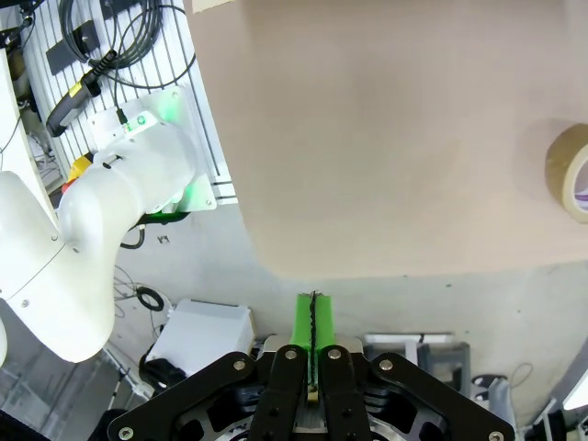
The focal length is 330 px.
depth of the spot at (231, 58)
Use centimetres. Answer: Approx. 33.8 cm
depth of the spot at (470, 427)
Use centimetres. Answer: Approx. 6.8 cm
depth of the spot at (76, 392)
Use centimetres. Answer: Approx. 233.1 cm
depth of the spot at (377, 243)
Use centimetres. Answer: Approx. 43.4 cm
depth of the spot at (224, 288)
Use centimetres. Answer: Approx. 180.2 cm
